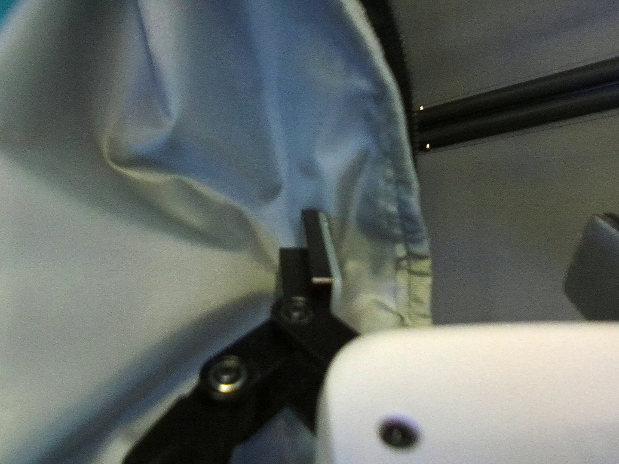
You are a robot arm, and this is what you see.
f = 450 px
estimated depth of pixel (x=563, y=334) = 83 millimeters.
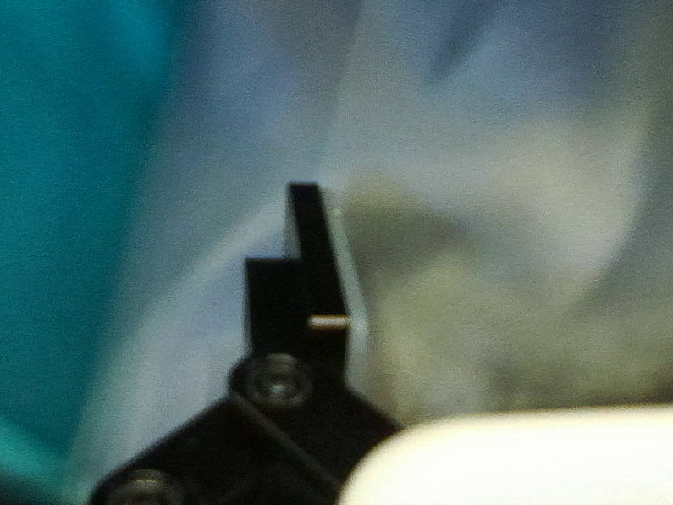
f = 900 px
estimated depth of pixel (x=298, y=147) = 212 millimeters.
